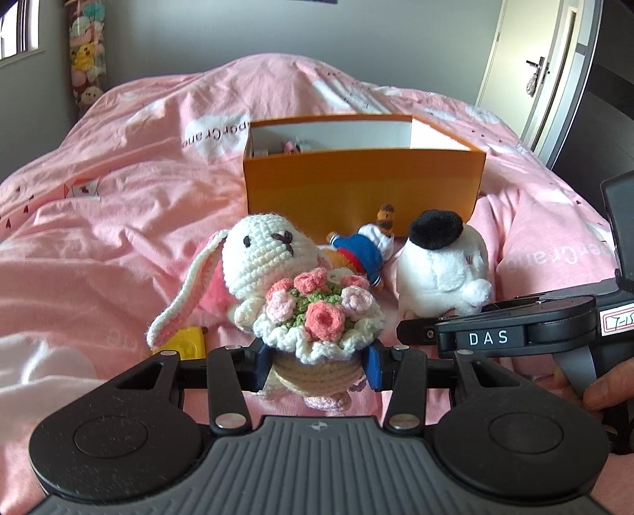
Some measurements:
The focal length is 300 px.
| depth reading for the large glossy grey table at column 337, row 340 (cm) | no large glossy grey table visible |
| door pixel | column 531, row 70 |
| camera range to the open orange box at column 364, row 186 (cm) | 32.3 |
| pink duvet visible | yes |
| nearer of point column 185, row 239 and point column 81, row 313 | point column 81, row 313 |
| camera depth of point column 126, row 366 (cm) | 19.5 |
